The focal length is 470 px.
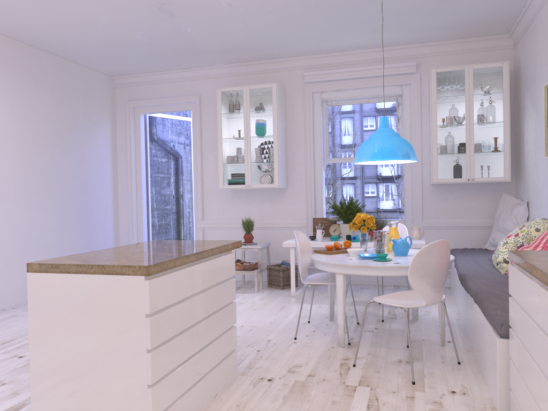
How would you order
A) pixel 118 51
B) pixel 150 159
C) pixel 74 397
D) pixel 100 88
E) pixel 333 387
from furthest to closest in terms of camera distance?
pixel 150 159 → pixel 100 88 → pixel 118 51 → pixel 333 387 → pixel 74 397

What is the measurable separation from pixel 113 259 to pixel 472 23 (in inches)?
180

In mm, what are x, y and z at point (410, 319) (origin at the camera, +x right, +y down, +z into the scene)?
(1221, 1024, 4254)

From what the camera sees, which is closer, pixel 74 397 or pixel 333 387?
pixel 74 397

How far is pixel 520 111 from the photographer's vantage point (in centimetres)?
523

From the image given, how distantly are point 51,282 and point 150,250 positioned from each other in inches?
23.6

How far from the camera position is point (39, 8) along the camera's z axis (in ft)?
14.5

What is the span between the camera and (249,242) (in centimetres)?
593

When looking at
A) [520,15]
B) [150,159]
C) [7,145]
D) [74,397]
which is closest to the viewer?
[74,397]

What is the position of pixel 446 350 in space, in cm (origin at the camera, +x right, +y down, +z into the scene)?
(124, 104, 340)

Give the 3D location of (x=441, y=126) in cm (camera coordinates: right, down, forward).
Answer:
(189, -89, 536)

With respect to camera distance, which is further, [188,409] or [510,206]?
[510,206]

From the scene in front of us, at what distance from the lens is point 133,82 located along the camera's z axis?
6894 millimetres

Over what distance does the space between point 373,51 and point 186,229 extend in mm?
3953

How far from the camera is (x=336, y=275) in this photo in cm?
353

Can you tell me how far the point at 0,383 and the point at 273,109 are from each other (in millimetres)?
4102

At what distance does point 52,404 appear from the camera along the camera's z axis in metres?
2.23

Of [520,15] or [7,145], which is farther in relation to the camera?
[7,145]

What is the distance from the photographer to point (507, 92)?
5.16m

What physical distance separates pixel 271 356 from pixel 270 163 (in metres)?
3.03

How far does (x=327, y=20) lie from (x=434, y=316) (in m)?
3.11

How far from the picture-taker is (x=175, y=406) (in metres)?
2.28

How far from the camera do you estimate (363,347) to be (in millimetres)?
3522
